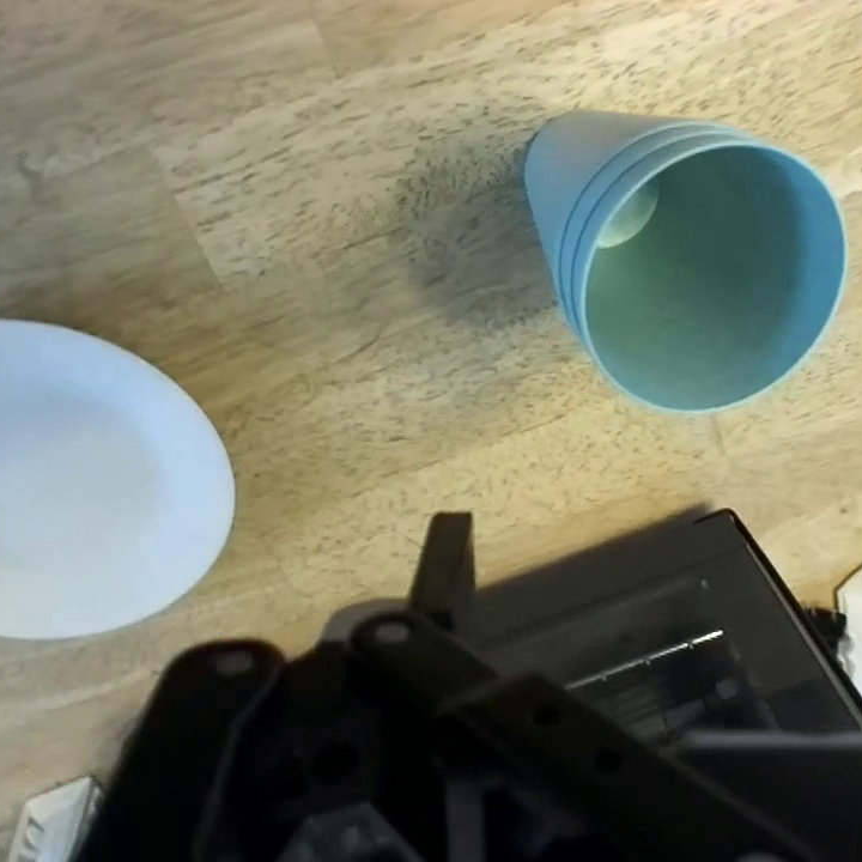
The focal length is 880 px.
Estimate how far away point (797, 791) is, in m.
0.089
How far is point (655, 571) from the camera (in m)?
0.480
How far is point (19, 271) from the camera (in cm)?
37.3
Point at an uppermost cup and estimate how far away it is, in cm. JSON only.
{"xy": [728, 280], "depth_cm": 33.6}
